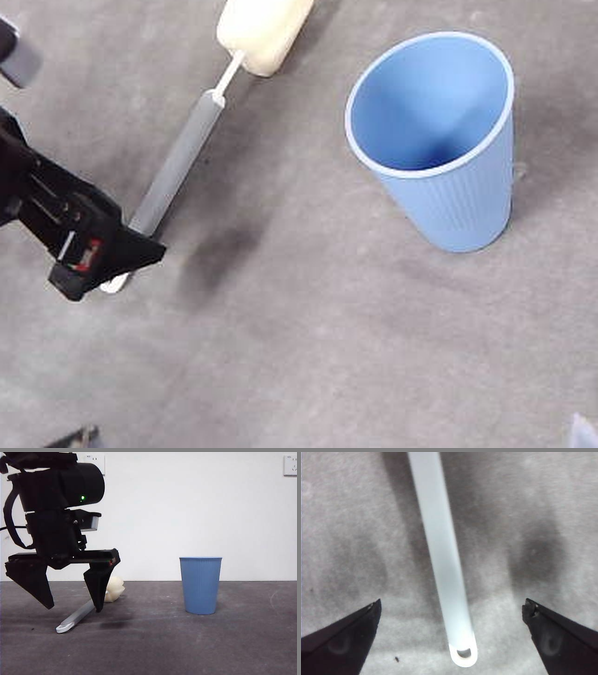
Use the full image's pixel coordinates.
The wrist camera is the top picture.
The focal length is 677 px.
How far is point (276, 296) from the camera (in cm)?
44.3
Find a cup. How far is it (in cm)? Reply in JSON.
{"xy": [439, 142], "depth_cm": 40.1}
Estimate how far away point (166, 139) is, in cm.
52.7
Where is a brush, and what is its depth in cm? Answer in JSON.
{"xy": [195, 142], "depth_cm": 50.6}
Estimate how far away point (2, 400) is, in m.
0.482
